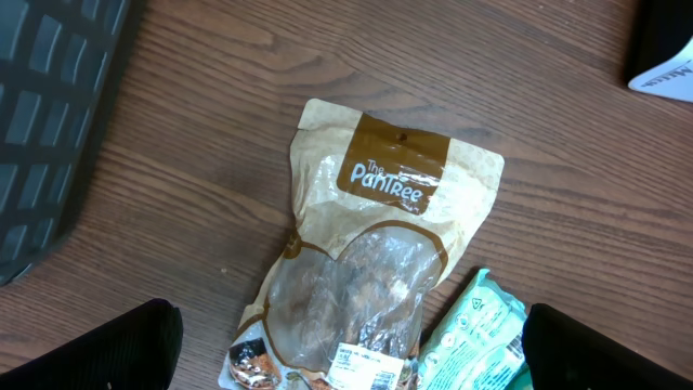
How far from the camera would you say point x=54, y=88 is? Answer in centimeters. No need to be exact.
18 cm
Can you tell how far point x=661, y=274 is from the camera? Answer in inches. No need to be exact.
12 in
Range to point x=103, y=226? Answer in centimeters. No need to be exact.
26 cm
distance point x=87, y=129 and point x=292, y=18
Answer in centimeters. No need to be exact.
16 cm
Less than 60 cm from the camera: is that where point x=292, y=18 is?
yes
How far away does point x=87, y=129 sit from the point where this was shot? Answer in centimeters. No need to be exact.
23 cm
